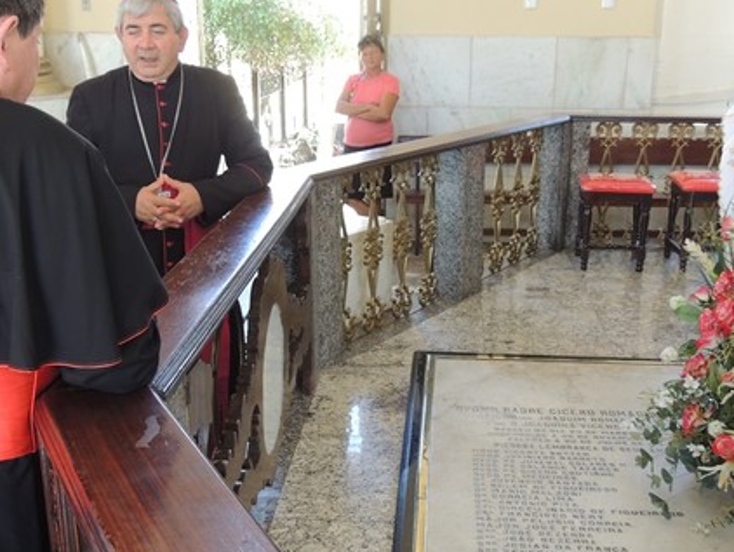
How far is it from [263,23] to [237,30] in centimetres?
25

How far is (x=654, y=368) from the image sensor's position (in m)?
4.61

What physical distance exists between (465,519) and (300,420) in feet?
3.55

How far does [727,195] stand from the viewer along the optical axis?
4.62m

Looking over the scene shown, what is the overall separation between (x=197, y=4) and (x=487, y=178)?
336 centimetres

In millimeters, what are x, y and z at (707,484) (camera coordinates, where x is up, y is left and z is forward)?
(-689, -1123, 3185)

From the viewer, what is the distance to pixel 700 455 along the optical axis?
3.18m

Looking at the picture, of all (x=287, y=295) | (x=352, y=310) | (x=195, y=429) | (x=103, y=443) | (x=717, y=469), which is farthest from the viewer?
(x=352, y=310)

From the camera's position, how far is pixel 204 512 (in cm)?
123

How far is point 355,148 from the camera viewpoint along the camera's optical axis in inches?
303

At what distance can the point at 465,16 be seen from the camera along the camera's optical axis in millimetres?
8707

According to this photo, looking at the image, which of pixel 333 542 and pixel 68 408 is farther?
pixel 333 542

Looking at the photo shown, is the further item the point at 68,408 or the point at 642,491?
the point at 642,491

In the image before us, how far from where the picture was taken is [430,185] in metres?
5.55

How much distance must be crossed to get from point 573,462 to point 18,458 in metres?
2.47

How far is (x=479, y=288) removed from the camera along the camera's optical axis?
6070 millimetres

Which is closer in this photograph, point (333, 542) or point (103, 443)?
point (103, 443)

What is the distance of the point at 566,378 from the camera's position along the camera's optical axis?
444cm

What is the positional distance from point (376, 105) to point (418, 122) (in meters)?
1.51

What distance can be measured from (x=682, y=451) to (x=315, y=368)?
1.73 metres

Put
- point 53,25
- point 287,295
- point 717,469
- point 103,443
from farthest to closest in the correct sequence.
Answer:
1. point 53,25
2. point 287,295
3. point 717,469
4. point 103,443

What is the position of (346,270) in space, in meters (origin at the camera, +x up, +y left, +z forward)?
(0.02, 0.10, 4.80)

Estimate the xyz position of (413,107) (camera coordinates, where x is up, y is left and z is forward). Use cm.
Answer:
(154, -42, 895)
